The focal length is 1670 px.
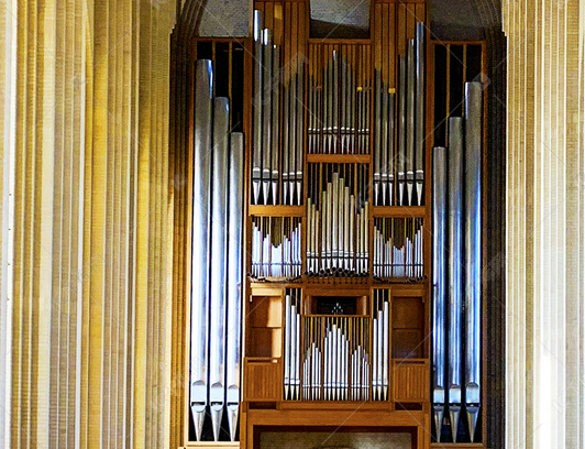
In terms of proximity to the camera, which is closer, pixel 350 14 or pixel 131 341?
pixel 131 341

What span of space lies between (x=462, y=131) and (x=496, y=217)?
2261 mm

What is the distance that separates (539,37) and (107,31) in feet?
28.7

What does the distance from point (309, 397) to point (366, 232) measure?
14.0 feet

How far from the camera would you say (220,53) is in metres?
42.1

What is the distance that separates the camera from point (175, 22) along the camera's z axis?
4145 centimetres

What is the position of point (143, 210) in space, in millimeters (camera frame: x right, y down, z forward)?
(-3370, -308, 37854)

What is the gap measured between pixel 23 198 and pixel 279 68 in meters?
16.8

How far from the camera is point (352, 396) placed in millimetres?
38825

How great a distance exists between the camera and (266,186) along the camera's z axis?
133 ft

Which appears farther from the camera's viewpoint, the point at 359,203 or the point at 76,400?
the point at 359,203

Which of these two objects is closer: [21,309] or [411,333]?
[21,309]

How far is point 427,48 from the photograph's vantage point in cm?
4105

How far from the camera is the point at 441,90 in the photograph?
41316 mm

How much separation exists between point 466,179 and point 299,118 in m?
4.35

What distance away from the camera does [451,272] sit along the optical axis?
40024 millimetres

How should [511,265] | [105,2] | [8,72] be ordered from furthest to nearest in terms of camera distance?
[511,265] > [105,2] > [8,72]

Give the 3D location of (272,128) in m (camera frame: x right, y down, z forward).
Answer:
(-0.49, -2.35, 40.86)

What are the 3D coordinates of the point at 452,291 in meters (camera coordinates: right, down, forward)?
(3.84, 1.60, 39.88)

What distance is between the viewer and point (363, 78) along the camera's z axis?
41000 mm

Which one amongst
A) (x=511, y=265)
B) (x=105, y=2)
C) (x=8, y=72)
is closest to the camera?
(x=8, y=72)

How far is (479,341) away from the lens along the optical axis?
39.7 metres

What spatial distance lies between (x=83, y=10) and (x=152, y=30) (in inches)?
406
